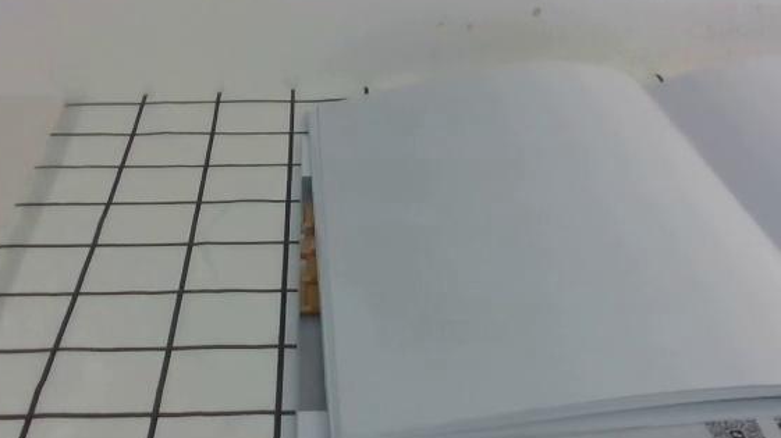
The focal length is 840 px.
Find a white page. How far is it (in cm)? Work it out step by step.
Pixel: (535, 257)
Edges: (320, 269), (748, 218)
Size in the image = sqrt((748 - 320)**2 + (269 - 218)**2) = 431 px
Actual size ~ 21.5 cm
Depth = focal length * actual size / size in the image = 840 * 21.5 / 431 = 41.9 cm
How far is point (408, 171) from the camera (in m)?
0.475
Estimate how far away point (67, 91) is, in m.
0.599
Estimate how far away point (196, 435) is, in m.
0.344
